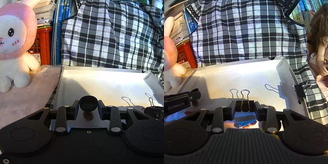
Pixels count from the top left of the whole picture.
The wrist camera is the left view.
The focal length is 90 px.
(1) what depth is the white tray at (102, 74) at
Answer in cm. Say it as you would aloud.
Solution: Twenty-six centimetres
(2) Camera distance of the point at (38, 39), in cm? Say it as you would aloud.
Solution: Twenty-seven centimetres
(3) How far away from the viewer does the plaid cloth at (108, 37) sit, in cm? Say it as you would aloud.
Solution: Twenty-four centimetres
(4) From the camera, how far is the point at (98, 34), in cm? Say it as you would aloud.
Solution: Twenty-four centimetres
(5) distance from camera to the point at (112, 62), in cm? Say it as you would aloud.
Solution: Twenty-six centimetres
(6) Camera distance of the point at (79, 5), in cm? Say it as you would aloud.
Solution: Twenty-one centimetres
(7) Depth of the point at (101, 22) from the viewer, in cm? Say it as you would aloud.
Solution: Twenty-three centimetres
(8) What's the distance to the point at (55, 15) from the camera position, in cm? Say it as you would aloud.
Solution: Twenty-four centimetres
